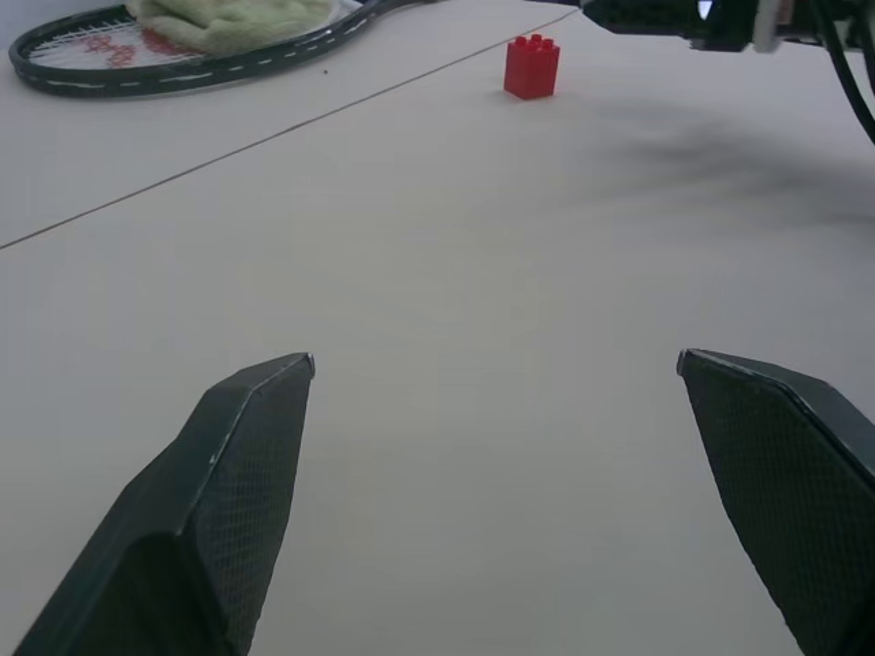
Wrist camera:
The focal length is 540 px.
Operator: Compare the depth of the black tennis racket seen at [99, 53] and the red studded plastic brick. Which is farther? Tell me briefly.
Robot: That's the black tennis racket.
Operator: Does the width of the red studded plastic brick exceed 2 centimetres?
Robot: yep
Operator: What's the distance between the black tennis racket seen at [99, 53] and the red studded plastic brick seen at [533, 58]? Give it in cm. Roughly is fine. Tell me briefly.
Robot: Roughly 37 centimetres.
